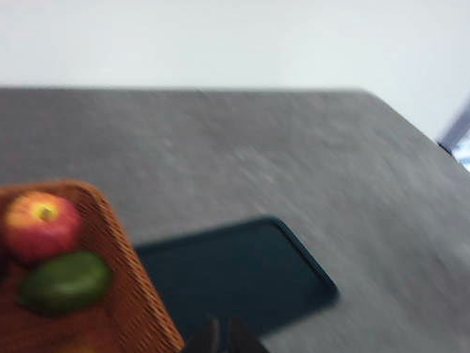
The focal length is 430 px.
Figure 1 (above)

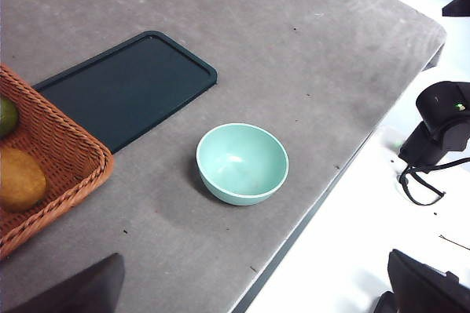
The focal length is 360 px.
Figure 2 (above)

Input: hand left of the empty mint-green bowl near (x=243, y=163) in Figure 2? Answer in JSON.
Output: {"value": false}
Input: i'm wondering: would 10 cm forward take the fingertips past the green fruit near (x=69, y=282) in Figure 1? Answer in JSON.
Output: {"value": false}
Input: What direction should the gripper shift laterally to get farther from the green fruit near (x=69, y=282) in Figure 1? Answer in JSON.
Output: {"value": "right"}
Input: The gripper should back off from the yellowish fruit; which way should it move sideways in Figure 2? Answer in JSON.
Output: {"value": "right"}
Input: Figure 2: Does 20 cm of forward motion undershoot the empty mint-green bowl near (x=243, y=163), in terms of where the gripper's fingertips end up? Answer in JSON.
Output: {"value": true}
